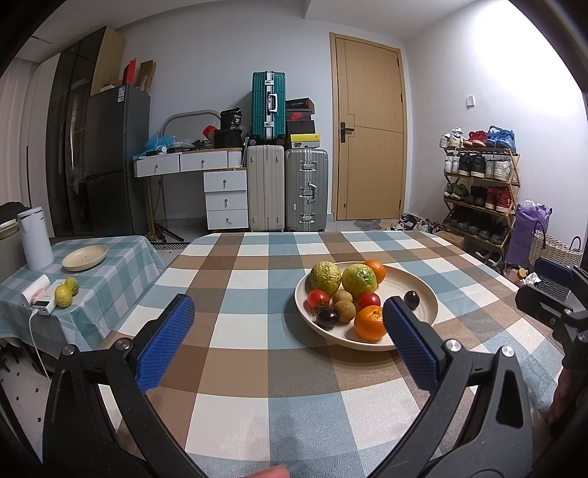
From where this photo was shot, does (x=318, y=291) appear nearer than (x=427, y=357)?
No

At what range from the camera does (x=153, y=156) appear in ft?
5.908

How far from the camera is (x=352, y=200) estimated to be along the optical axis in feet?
9.857

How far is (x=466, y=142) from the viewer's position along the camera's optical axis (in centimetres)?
138.6

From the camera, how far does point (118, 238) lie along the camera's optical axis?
856 millimetres

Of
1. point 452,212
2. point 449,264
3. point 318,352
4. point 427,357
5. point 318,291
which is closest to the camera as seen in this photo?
point 427,357

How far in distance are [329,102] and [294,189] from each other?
1458 mm

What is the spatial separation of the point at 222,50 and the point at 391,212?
10.603ft

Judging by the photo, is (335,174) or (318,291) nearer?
(318,291)

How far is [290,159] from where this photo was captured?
1852 mm

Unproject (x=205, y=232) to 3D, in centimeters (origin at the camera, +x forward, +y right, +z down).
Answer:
(228.3, -87.6, 2.1)

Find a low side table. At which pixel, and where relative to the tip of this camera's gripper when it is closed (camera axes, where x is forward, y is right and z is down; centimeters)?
(110, 279), offset (41.9, -57.4, 12.5)

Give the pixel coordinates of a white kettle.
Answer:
(34, 237)

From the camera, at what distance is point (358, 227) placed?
274.0 centimetres

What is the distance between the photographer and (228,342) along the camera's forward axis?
258mm

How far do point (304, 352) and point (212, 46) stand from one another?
10.432 ft

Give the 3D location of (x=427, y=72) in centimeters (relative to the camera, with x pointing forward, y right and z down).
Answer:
(207.1, 189.3, -214.3)

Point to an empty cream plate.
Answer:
(84, 257)

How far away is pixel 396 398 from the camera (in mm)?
166

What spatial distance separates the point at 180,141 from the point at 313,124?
1.522 meters
